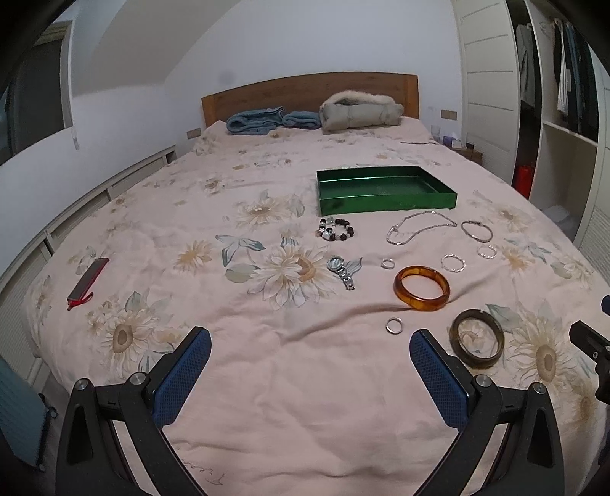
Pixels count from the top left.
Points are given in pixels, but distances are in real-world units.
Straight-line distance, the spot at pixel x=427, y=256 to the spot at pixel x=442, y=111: 1994 millimeters.
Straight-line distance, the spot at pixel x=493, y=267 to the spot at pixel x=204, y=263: 459 millimeters.
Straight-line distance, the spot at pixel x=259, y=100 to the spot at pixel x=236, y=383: 2037 millimeters.
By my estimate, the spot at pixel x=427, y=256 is 323 millimeters from the camera.
